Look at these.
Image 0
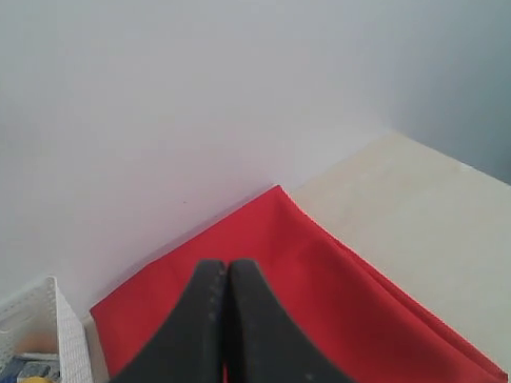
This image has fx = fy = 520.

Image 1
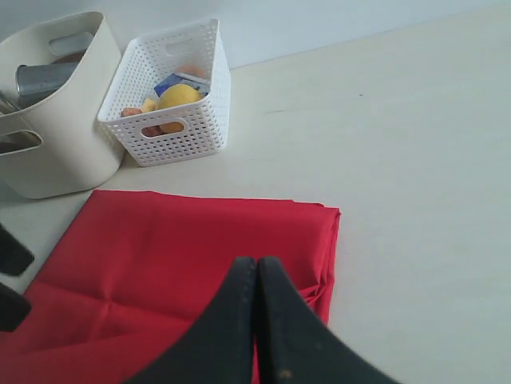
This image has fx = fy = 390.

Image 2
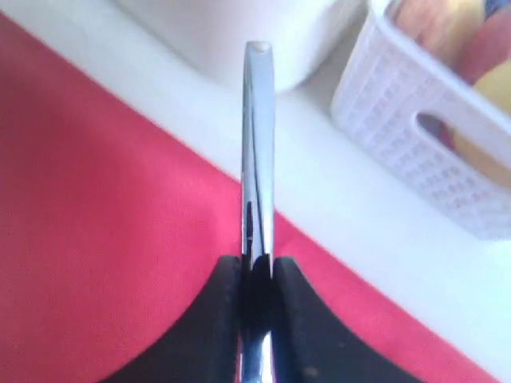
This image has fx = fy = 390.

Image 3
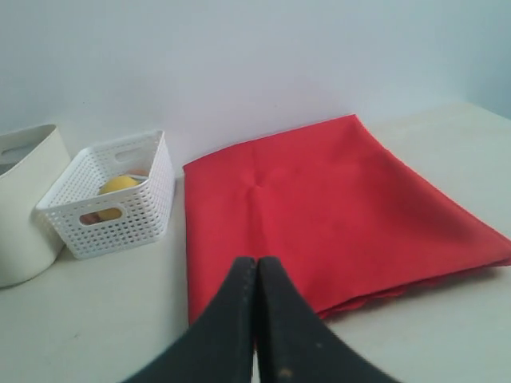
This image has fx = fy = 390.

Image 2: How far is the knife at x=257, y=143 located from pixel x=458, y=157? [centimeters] Approximately 11.5 cm
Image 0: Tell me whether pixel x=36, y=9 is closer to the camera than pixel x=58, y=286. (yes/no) Yes
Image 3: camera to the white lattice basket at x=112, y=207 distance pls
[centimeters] Approximately 50.3 cm
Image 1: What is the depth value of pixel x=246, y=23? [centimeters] Approximately 61.7 cm
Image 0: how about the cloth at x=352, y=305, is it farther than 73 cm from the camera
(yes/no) No
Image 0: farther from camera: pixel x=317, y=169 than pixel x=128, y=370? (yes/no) Yes
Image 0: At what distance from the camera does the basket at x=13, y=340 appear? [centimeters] Approximately 70.5 cm
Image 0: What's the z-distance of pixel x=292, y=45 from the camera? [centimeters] Approximately 67.7 cm
